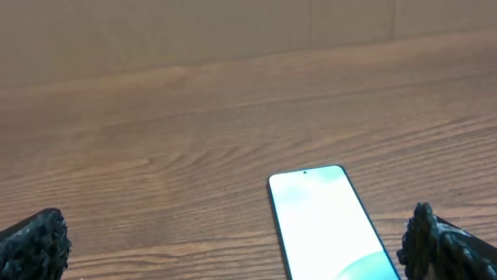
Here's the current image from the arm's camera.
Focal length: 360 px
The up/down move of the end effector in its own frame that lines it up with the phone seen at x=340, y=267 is 5.8 in down.
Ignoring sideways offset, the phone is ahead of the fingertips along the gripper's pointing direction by 4.2 in.
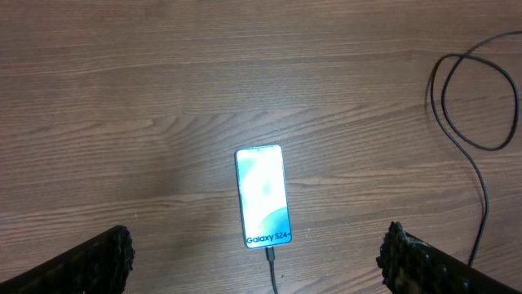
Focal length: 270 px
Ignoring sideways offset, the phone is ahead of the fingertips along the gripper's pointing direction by 11.3 in.
